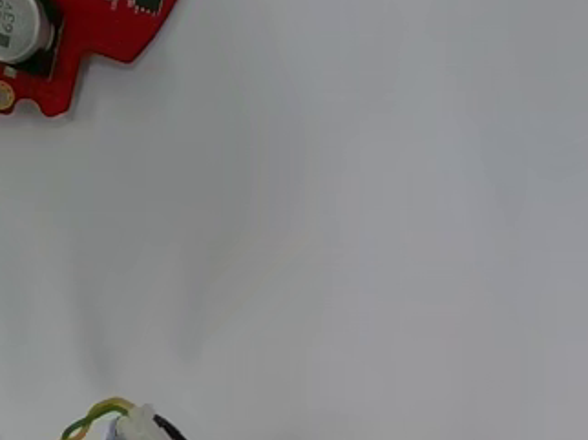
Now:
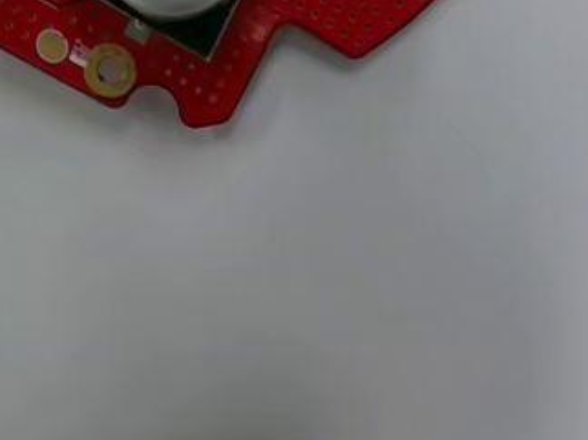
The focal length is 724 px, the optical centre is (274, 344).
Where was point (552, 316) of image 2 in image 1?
[273, 185]
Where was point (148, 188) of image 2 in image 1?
[38, 157]
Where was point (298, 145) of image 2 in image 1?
[112, 116]
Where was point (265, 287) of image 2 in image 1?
[112, 200]
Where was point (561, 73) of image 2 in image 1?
[241, 48]
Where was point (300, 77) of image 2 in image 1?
[104, 79]
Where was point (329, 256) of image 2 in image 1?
[142, 175]
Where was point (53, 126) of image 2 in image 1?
out of view
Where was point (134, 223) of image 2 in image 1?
[34, 178]
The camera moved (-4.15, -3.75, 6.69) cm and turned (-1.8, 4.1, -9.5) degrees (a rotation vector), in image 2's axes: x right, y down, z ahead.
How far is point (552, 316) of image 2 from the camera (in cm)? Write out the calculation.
In image 1: (273, 185)
Lens distortion: small
With the camera's turn undone = (273, 185) rotated by (1.8, -4.1, 9.5) degrees = (250, 159)
Shift in x = 250 - 552 = -302 px
Pixels from centre = 250 - 274 = -24 px
Depth = (focal length · move right - pixels from centre · move ahead) / shift = (724 · (-4.15) - (-24) · 6.69) / (-302) = (-3004.6 - (-160.56)) / (-302) = -2844.04 / (-302) = 9.4 cm
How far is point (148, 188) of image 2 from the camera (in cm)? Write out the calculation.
In image 1: (38, 157)
Lens distortion: small
With the camera's turn undone = (38, 157) rotated by (1.8, -4.1, 9.5) degrees = (15, 85)
Shift in x = 15 - 148 = -133 px
Pixels from centre = 15 - 274 = -259 px
Depth = (focal length · move right - pixels from centre · move ahead) / shift = (724 · (-4.15) - (-259) · 6.69) / (-133) = (-3004.6 - (-1732.71)) / (-133) = -1271.89 / (-133) = 9.6 cm
